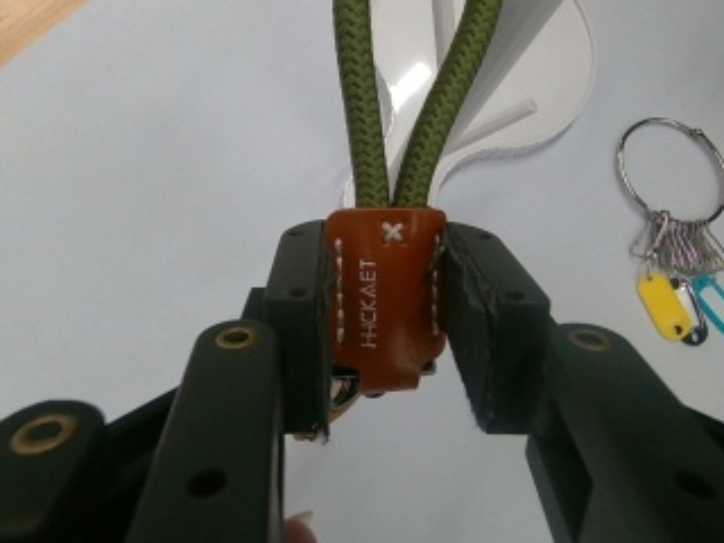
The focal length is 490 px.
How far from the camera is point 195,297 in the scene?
0.288m

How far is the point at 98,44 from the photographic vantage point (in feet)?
1.002

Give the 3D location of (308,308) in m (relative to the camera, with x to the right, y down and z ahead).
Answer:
(-0.008, 0.006, 0.078)

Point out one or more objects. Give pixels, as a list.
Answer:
- cord [437, 116]

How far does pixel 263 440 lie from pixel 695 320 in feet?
1.226

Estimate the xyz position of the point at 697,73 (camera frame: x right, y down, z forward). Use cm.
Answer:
(26.3, -15.5, 38.5)

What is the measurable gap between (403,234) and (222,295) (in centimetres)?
21.3

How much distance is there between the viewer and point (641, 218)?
0.352 meters

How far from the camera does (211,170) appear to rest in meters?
0.304

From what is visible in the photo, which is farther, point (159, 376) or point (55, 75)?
point (55, 75)

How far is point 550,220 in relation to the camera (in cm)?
33.8

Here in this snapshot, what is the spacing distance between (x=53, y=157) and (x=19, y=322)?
99mm

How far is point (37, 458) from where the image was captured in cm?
5.5

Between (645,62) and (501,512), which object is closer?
(501,512)

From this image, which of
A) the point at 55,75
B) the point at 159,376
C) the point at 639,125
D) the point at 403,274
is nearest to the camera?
the point at 403,274

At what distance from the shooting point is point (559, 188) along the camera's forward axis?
1.130ft

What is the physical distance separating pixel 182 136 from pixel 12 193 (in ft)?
0.333

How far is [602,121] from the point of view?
0.361 meters
